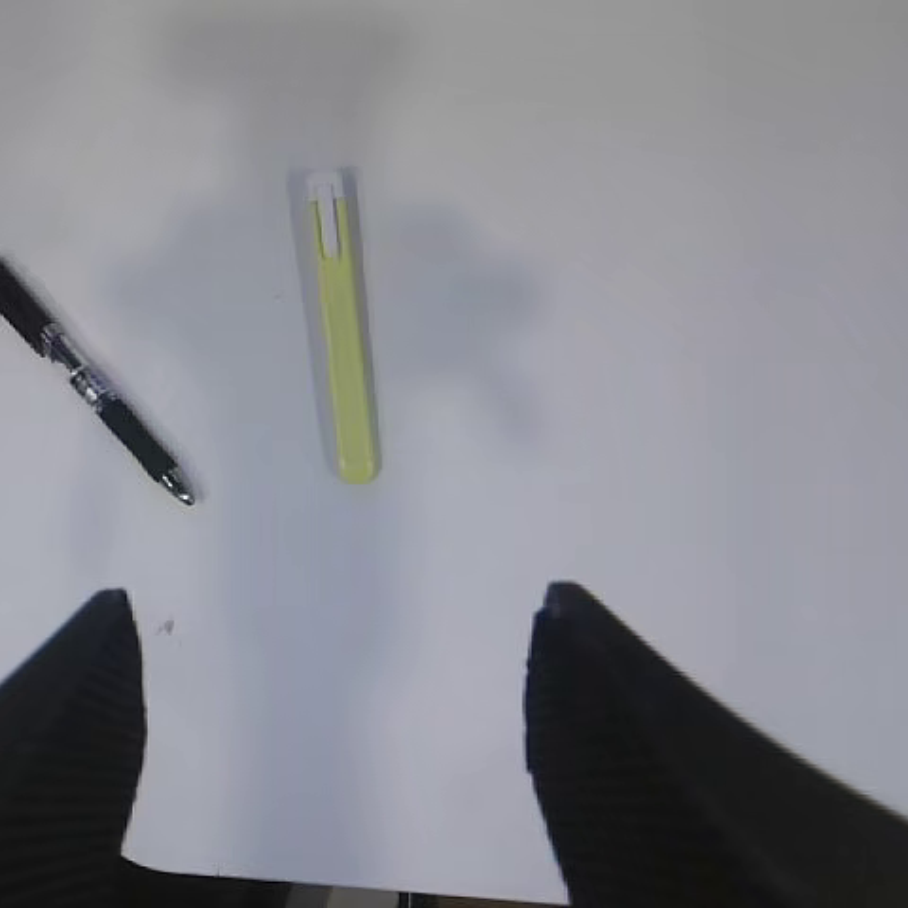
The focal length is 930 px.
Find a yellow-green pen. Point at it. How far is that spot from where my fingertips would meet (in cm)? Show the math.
Where the fingertips would meet: pixel (327, 612), depth ≈ 12.1 cm
Yellow-green pen: pixel (326, 188), depth ≈ 37.7 cm
Forward = object depth - fingertip depth = 37.7 - 12.1 = 25.6 cm
Right of the fingertips ≈ -0.3 cm
Down from the fingertips ≈ -11.9 cm
Straight-line distance = √(forward² + right² + down²) = √(25.6² + (-0.3)² + (-11.9)²) = 28.2 cm
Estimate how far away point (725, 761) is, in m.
0.078
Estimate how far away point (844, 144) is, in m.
0.364
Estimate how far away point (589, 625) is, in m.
0.104
